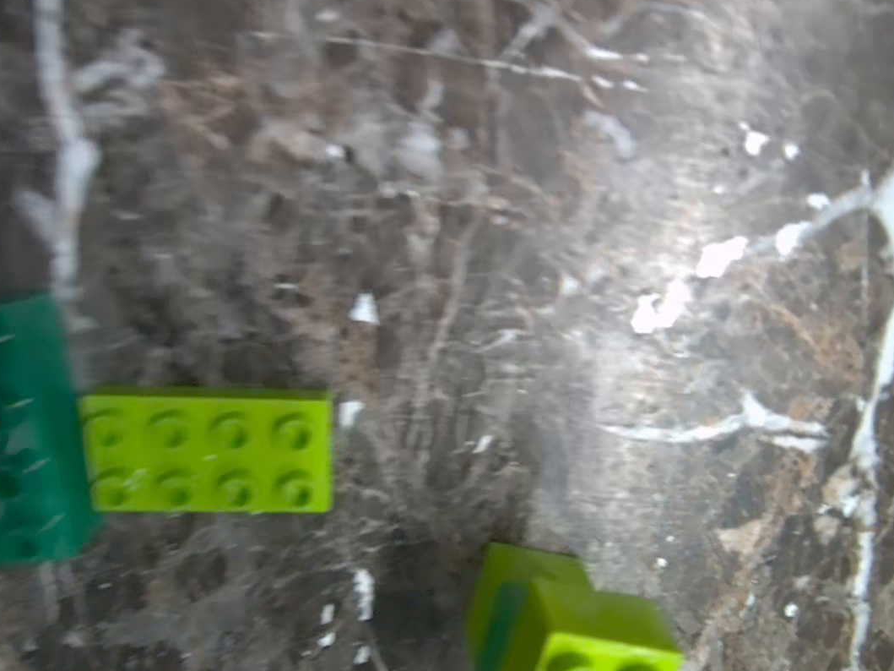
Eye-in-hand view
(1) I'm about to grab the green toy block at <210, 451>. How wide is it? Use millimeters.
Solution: ~32 mm.
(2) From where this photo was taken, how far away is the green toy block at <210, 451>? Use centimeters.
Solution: ~15 cm.
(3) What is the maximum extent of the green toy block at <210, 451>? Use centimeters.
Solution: ~6 cm.
